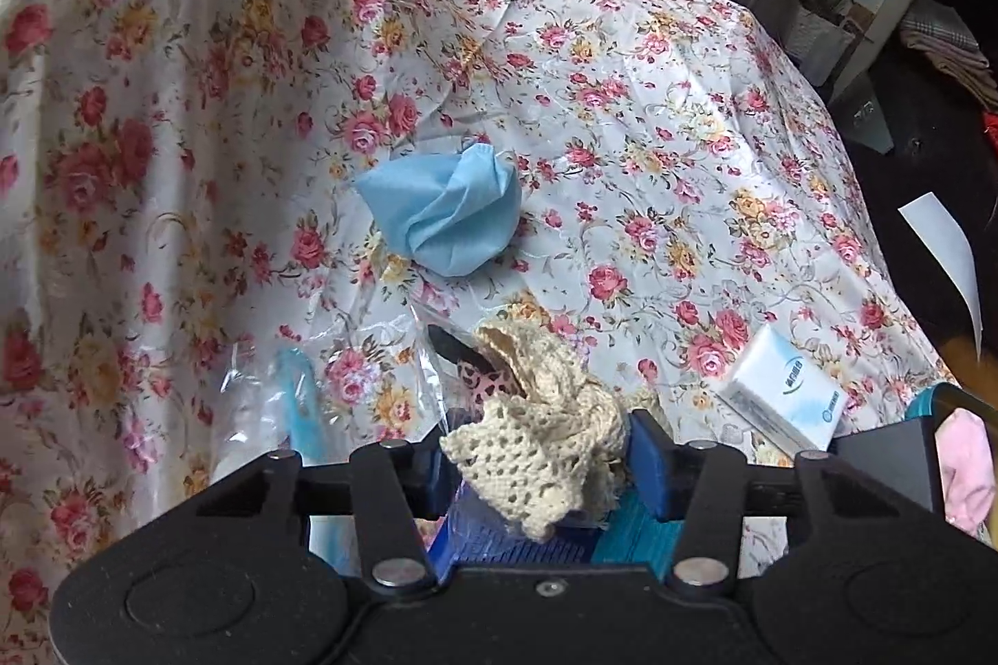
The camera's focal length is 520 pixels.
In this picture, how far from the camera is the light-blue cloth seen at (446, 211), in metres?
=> 0.265 metres
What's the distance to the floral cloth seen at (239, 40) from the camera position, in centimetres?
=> 21.4 centimetres
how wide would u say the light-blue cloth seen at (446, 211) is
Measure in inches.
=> 3.3 inches
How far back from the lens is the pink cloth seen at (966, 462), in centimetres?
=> 25.4 centimetres
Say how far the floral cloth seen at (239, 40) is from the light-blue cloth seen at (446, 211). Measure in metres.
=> 0.155 metres
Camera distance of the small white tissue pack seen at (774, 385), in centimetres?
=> 27.2 centimetres
